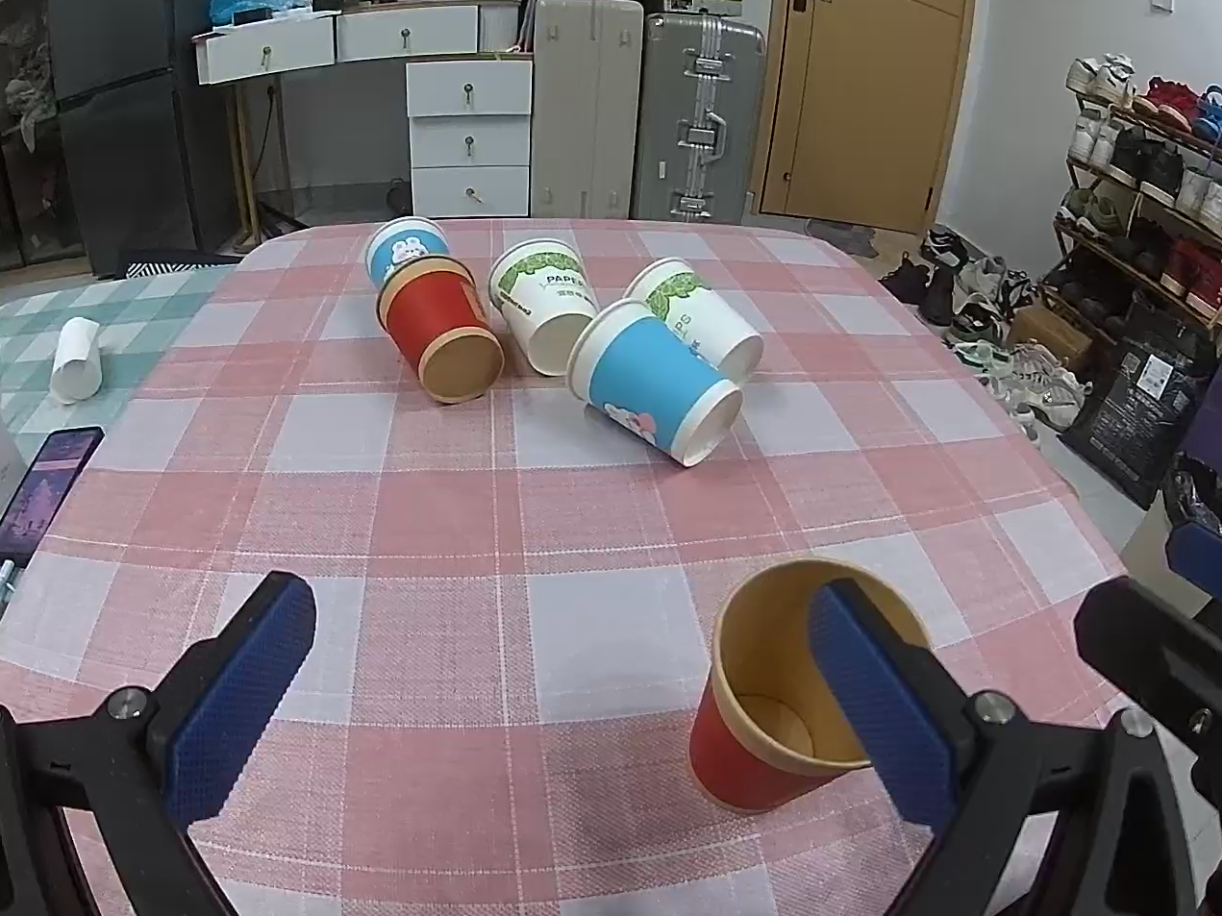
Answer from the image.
[request] Tell me whether the red cup at pixel 428,305 is left or right of the blue cup at pixel 631,365 in the image.
[reply] left
[request] Is the red cup at pixel 428,305 too wide to fit in a gripper that opens to 80 millimeters? Write 1 for yes and 0 for no.
[reply] 0
